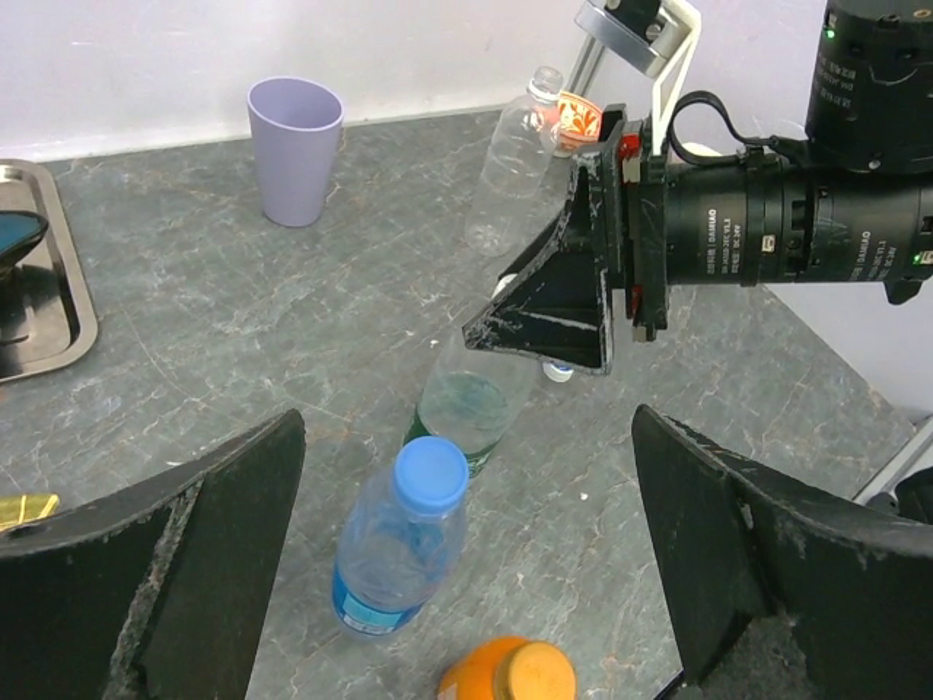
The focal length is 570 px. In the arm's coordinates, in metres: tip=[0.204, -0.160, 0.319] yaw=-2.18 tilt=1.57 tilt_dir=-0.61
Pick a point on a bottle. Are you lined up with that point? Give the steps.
Bottle: pixel (403, 535)
Going straight down, the gripper lands at: (351, 664)
Offset right in the image ≈ 0.002 m
Offset up in the image ≈ 0.016 m
Image right, in the arm's axes = (cos(yaw), sin(yaw)) = (cos(-2.18), sin(-2.18)) = (-0.572, -0.820)
Image up, in the arm's axes = (-sin(yaw), cos(yaw)) = (0.820, -0.572)
Move = offset right × image right + offset up × image up = 0.002 × (-0.572, -0.820) + 0.016 × (0.820, -0.572) = (0.012, -0.011) m
New position = tip + move = (0.204, -0.160) + (0.012, -0.011) = (0.216, -0.171) m
Length of the move = √(0.012² + (-0.011)²) = 0.016 m
Lined up (within 0.02 m)? 0.016 < 0.02, so yes
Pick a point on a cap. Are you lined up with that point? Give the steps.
Cap: pixel (432, 470)
Going straight down, the gripper lands at: (351, 664)
Offset right in the image ≈ 0.007 m
Offset up in the image ≈ 0.033 m
Image right, in the arm's axes = (cos(yaw), sin(yaw)) = (cos(-2.18), sin(-2.18)) = (-0.572, -0.820)
Image up, in the arm's axes = (-sin(yaw), cos(yaw)) = (0.820, -0.572)
Move = offset right × image right + offset up × image up = 0.007 × (-0.572, -0.820) + 0.033 × (0.820, -0.572) = (0.023, -0.025) m
New position = tip + move = (0.204, -0.160) + (0.023, -0.025) = (0.227, -0.185) m
Length of the move = √(0.023² + (-0.025)²) = 0.034 m
Lined up (within 0.02 m)? 0.034 ≥ 0.02, so no
